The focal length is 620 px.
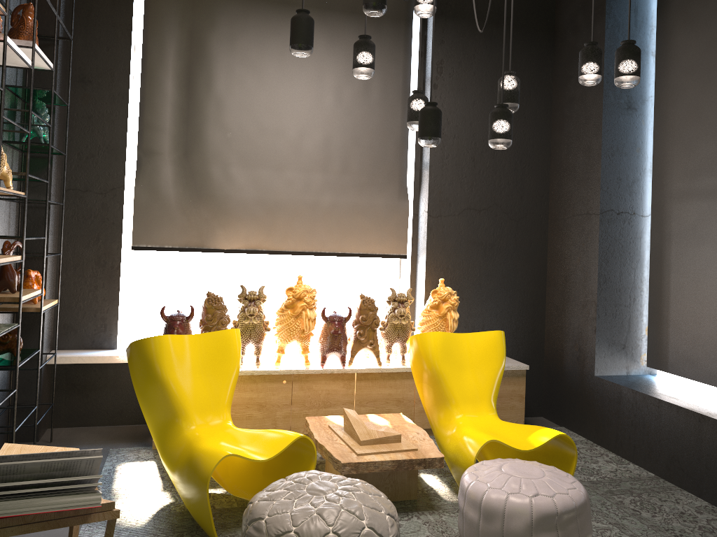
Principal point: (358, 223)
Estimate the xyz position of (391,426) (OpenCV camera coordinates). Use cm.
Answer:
(20, 125, 380)

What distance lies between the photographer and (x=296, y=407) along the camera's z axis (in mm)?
4315

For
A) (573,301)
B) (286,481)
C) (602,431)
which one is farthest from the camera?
(573,301)

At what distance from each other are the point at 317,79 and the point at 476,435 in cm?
301

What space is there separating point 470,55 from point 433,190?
1176mm

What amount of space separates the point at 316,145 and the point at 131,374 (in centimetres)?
234

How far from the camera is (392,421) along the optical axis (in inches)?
154

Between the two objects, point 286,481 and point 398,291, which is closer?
point 286,481

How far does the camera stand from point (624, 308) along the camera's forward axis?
469 centimetres

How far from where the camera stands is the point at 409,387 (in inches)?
179

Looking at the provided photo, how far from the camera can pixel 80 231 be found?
14.8 feet

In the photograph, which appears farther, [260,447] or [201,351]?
[201,351]

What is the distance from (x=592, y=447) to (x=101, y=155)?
13.7ft

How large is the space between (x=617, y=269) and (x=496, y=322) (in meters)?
1.06

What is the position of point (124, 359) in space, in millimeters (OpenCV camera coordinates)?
(-1666, 967, 4418)

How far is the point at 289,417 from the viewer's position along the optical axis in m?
4.30

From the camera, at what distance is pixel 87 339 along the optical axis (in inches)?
178

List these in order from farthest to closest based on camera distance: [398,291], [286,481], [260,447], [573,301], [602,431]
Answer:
[398,291], [573,301], [602,431], [260,447], [286,481]

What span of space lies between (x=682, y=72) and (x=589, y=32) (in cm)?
77

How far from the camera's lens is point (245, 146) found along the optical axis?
484 centimetres

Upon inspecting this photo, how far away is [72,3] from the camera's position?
453cm

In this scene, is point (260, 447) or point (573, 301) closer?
point (260, 447)

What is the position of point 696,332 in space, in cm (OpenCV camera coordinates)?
(232, 75, 425)
